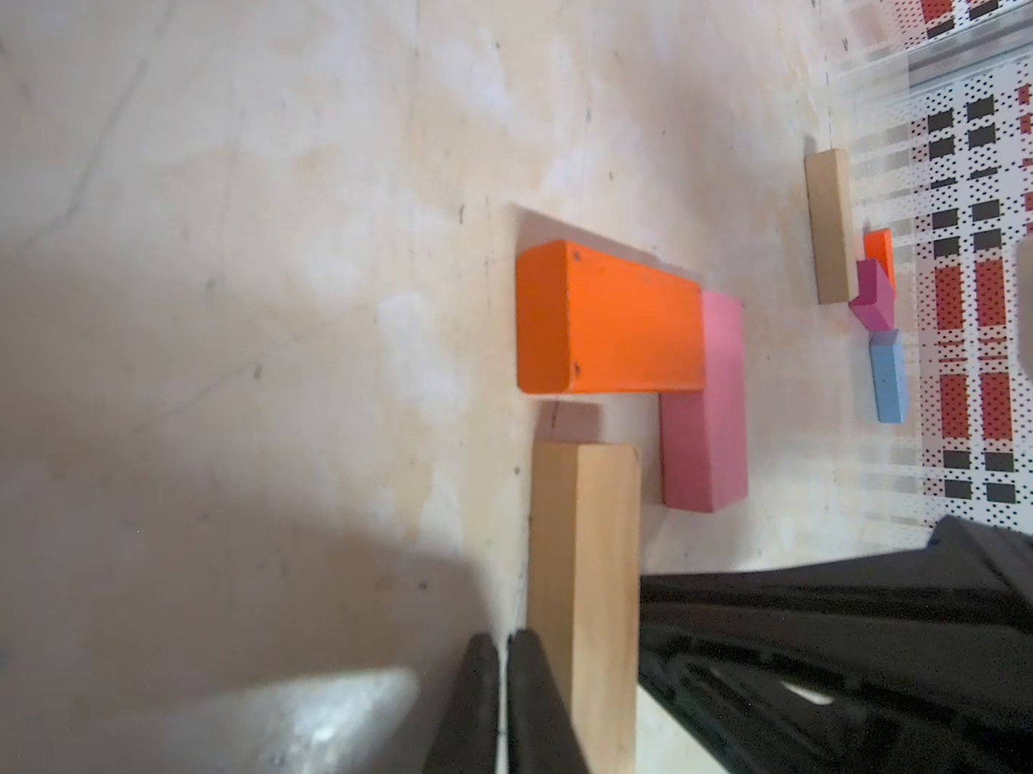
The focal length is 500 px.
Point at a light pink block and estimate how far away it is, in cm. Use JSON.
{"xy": [704, 416], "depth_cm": 14.1}
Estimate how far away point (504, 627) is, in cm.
10.4
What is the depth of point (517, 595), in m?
0.107
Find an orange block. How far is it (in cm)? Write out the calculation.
Position in the image: (605, 316)
Edges: (609, 255), (611, 391)
Size in the image = √((611 − 609)² + (391 − 255)²) = 136 px
Physical size ≈ 2.8 cm
Depth = focal length × physical size / size in the image = 500 × 2.8 / 136 = 10.3 cm
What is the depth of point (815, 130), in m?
0.280
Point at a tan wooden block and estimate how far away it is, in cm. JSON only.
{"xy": [586, 484], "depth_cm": 10.3}
